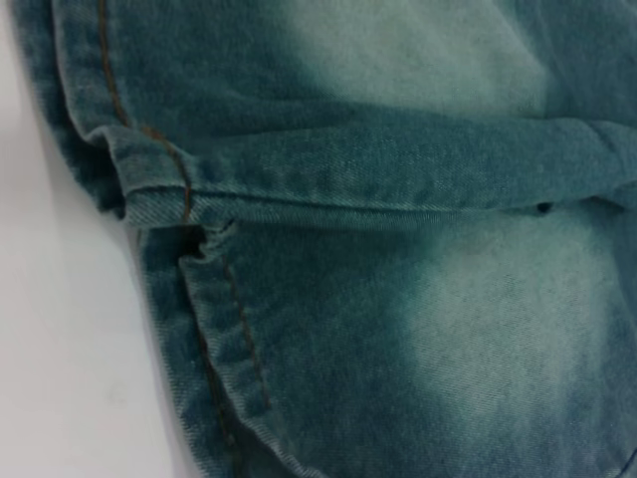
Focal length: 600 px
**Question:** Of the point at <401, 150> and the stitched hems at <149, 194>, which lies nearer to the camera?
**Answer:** the stitched hems at <149, 194>

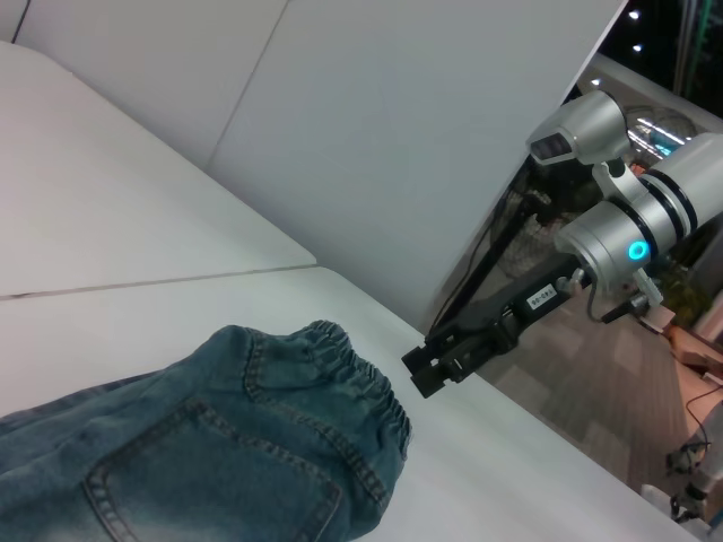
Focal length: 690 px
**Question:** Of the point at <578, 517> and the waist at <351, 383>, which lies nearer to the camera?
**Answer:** the waist at <351, 383>

